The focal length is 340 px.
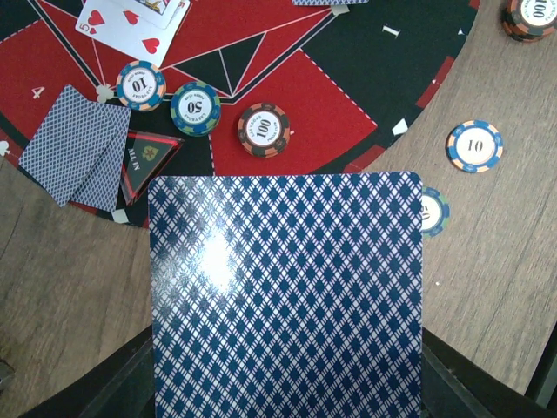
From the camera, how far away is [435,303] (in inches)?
10.37

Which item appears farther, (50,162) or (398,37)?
(50,162)

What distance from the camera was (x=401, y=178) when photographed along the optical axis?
0.072m

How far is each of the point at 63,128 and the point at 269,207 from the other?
0.934ft

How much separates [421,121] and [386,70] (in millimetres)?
48

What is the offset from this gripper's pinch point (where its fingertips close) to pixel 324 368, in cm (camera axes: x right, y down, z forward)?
(0.8, -0.2, -2.3)

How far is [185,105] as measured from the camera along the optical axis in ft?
0.872

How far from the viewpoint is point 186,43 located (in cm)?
28.0

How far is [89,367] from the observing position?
0.290 meters

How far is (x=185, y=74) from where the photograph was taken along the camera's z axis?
0.919ft

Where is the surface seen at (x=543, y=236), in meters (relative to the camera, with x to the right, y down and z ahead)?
(0.199, 0.019, 0.256)

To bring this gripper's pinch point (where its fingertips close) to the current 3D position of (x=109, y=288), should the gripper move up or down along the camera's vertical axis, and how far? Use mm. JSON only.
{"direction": "down", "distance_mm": 31}

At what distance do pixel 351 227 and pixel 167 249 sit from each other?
4.0 cm

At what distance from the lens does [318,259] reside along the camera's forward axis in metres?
0.073

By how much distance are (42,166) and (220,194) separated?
0.291 meters

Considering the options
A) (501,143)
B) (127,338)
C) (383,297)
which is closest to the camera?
(383,297)

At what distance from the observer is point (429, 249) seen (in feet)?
0.865

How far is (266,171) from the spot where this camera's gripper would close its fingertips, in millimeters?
191

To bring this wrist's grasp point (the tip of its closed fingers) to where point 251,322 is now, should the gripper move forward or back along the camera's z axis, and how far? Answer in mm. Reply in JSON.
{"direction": "back", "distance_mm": 21}

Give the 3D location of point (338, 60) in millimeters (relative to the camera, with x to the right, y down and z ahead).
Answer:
(44, -119, 268)

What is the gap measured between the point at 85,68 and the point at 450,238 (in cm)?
33.2

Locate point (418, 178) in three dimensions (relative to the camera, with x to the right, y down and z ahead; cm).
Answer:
(2.9, -0.7, 7.2)

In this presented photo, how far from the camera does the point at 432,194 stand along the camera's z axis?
10.30 inches

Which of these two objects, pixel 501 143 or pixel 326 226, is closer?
pixel 326 226

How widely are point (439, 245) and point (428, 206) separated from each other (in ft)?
0.102

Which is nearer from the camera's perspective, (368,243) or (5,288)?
(368,243)

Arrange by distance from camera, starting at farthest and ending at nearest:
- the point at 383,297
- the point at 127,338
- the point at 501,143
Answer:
the point at 127,338, the point at 501,143, the point at 383,297
